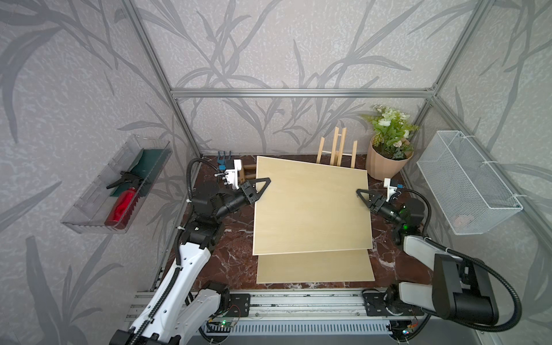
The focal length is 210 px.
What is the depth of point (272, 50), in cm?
84.8
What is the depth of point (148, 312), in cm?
39.8
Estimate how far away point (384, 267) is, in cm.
84.0
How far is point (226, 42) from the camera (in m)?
0.82
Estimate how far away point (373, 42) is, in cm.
82.8
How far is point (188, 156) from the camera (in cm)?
118.5
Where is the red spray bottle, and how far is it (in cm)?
(119, 214), 57.0 cm
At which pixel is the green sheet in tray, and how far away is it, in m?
(150, 167), 0.685 m
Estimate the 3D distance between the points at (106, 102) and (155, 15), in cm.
36.2
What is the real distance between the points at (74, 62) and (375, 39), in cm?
96.0
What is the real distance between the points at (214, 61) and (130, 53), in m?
0.29
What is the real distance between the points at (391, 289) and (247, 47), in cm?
101.0
